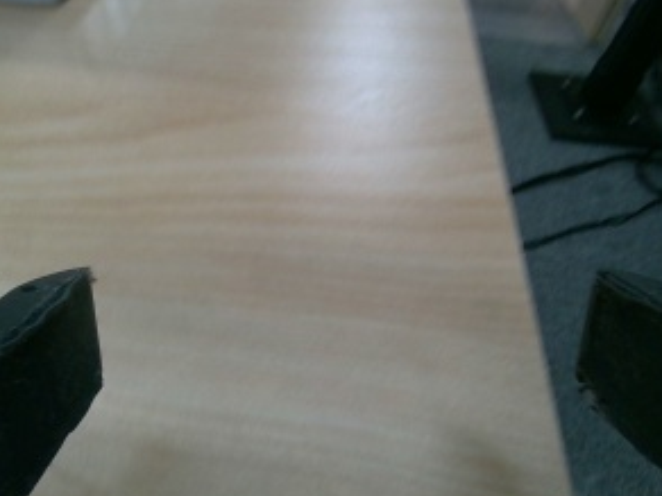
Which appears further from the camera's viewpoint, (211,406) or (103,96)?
(103,96)

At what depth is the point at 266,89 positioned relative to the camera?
194 mm

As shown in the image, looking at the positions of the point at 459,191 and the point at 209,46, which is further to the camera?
the point at 209,46

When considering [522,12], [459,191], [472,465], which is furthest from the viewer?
[522,12]

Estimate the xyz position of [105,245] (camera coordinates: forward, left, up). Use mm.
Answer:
(140, 66, 1)

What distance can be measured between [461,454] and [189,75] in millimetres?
168

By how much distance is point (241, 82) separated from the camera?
19.6 centimetres

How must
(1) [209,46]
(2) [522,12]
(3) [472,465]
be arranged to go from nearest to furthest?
(3) [472,465]
(1) [209,46]
(2) [522,12]

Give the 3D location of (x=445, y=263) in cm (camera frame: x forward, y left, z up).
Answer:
(14.5, -3.3, -0.5)

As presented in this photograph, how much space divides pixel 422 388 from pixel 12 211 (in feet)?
0.430

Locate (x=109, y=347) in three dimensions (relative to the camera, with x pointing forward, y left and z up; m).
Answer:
(0.120, 0.055, -0.025)

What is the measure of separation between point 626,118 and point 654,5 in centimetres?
29.9

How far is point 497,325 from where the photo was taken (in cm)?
13.4

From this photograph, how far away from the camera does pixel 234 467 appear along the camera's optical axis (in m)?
0.105

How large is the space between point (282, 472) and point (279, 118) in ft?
0.405

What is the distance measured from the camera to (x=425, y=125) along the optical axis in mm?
186

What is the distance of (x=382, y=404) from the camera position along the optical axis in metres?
0.117

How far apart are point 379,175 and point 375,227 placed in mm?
23

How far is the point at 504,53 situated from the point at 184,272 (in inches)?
66.44

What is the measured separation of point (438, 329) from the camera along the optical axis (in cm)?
13.1

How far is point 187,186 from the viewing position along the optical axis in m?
0.157

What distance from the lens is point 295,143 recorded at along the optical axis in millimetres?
174

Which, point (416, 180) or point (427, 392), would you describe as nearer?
point (427, 392)
